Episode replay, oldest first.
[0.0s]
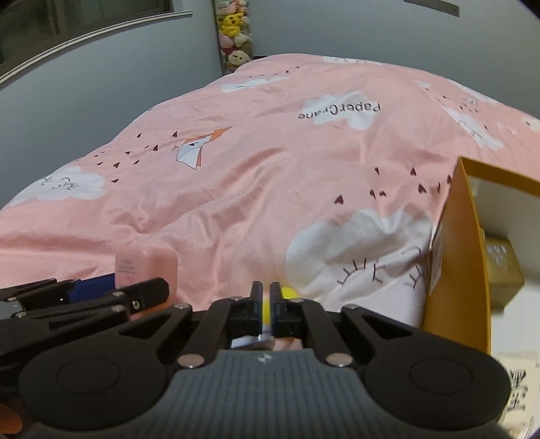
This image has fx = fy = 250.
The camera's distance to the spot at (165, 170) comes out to 368 mm.
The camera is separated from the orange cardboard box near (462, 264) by 124 mm.
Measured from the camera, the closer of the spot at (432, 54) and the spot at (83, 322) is the spot at (83, 322).
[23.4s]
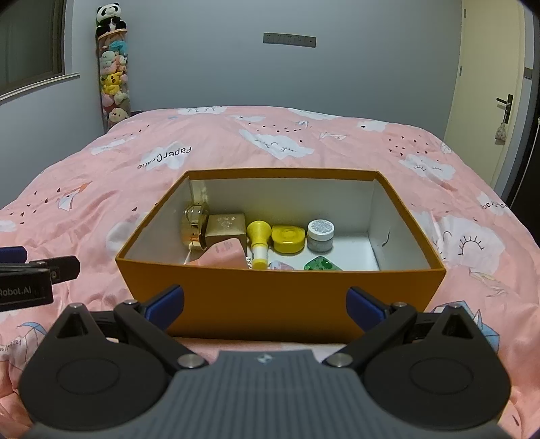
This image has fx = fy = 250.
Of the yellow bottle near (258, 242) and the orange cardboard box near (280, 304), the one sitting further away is the yellow bottle.
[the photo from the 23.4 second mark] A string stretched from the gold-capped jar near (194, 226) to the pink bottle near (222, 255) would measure 72 mm.
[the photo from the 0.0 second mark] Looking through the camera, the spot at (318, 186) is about 266 mm away.
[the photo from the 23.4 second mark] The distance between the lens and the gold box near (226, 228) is 362 mm.
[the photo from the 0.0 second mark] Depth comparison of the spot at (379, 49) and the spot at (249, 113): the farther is the spot at (379, 49).
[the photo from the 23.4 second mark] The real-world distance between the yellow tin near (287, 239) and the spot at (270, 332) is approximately 175 mm.
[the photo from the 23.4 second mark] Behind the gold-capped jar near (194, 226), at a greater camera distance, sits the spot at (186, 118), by 428 mm.
